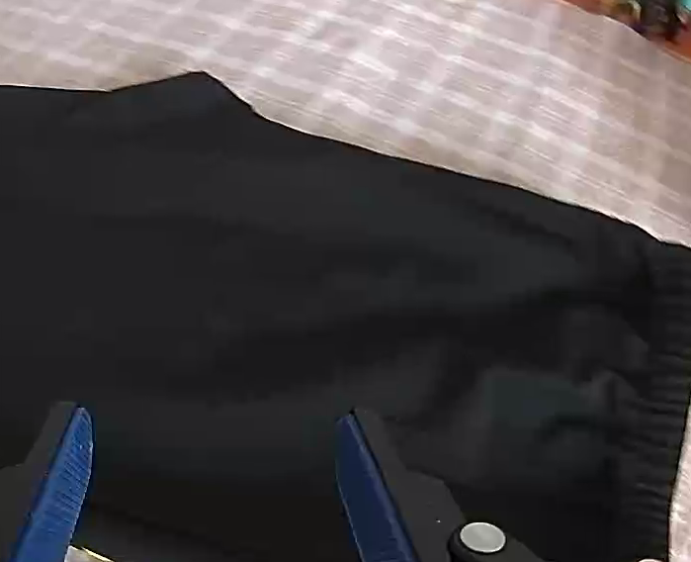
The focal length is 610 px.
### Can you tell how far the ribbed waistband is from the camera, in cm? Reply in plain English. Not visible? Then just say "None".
Roughly 22.5cm.

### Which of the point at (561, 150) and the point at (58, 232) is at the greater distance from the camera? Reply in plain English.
The point at (561, 150) is deeper.

